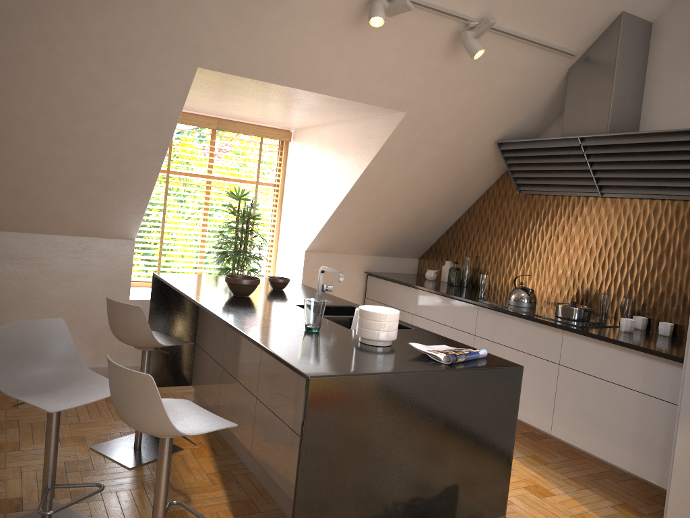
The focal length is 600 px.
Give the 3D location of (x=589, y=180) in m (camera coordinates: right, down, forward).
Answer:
(1.69, -0.37, 4.12)

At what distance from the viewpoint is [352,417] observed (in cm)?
208

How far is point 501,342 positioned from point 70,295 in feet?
10.2

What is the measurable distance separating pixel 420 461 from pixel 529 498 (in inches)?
56.7

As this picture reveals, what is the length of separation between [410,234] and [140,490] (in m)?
3.26

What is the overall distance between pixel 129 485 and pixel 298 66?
245 cm

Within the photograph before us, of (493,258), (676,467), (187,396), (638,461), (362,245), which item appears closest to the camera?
(676,467)

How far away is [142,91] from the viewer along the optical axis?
11.2 feet

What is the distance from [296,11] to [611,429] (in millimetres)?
2872

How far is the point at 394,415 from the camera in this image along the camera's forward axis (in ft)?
7.11

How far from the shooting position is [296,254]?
5462 millimetres

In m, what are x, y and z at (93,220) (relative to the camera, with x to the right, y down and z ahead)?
(-1.80, -0.10, 4.27)

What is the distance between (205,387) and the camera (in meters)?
4.00

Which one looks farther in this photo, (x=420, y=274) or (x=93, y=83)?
(x=420, y=274)

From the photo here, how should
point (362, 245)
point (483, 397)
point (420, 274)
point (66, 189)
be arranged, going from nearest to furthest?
point (483, 397)
point (66, 189)
point (362, 245)
point (420, 274)

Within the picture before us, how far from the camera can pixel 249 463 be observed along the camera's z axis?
330cm

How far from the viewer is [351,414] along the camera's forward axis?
207cm

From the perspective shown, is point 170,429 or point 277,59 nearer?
point 170,429

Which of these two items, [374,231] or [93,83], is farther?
[374,231]

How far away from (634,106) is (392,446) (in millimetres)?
2927

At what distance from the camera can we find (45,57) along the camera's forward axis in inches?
122

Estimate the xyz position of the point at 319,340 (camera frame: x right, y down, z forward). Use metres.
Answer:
(-0.11, 0.45, 2.54)

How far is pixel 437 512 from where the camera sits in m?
2.31
